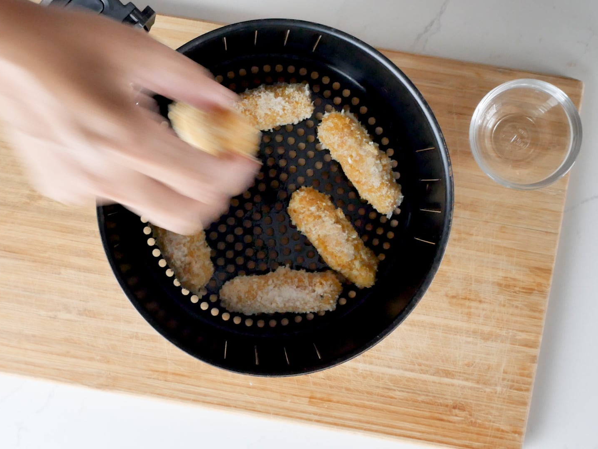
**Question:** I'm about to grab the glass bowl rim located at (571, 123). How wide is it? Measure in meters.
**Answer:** About 0.069 meters.

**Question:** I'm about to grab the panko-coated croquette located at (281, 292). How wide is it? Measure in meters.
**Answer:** About 0.027 meters.

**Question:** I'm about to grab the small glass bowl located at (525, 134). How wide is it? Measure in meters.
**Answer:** About 0.070 meters.

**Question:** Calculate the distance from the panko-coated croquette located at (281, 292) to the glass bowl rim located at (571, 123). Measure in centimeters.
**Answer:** roughly 20.6 centimeters

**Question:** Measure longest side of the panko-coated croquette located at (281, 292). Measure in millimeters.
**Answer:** Around 74 millimeters, longest side.

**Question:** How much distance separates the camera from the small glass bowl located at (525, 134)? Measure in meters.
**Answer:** I'd say 0.403 meters.

